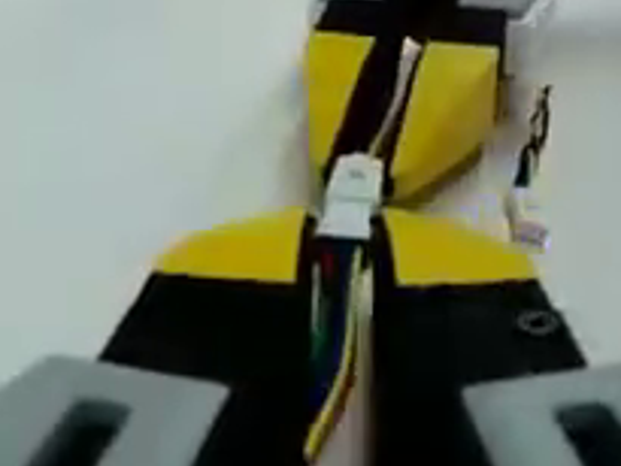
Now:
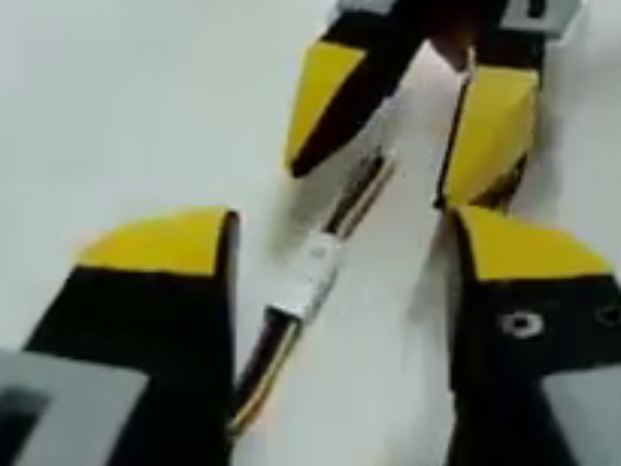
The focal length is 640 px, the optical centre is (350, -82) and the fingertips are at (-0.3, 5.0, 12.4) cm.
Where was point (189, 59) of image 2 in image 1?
[155, 26]
